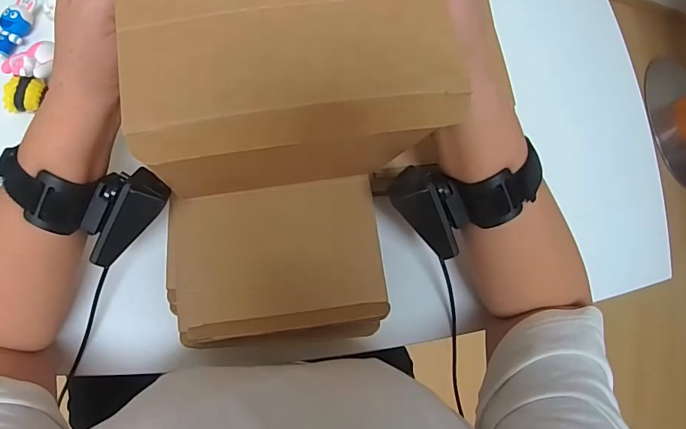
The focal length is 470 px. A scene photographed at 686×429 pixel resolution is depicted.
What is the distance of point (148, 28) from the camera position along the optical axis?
0.171m

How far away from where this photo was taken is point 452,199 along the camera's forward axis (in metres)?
0.313

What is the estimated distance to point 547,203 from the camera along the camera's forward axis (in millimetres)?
322

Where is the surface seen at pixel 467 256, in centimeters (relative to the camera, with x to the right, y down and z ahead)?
(9.8, 3.1, 35.0)

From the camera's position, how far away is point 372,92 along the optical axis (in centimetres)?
18.8

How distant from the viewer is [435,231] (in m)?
0.326

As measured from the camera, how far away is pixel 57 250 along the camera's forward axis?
24.2 centimetres

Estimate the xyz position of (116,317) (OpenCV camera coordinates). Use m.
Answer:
(-0.185, 0.087, 0.345)

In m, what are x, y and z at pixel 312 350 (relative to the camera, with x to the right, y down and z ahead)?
(-0.022, 0.107, 0.355)

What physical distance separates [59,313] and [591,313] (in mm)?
386

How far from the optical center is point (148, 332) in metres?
0.359

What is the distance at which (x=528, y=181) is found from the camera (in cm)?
29.1

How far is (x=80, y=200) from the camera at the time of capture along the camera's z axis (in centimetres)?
24.7
